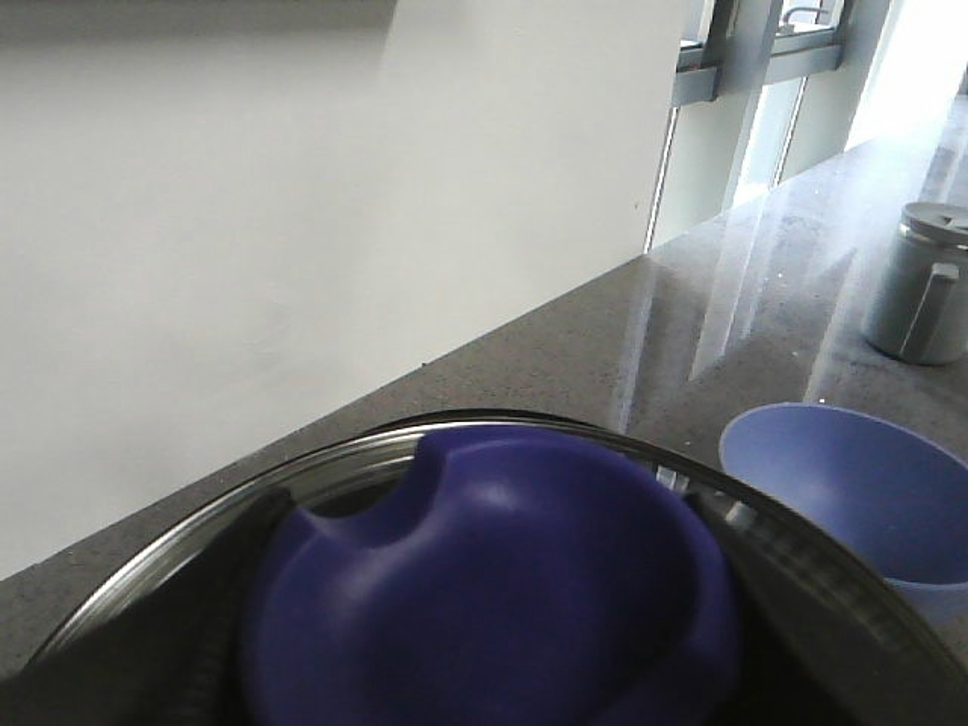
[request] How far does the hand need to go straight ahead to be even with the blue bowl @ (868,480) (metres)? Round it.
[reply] 0.32 m
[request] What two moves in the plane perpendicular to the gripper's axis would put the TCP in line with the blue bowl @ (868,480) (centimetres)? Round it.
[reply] right 25 cm, then down 19 cm
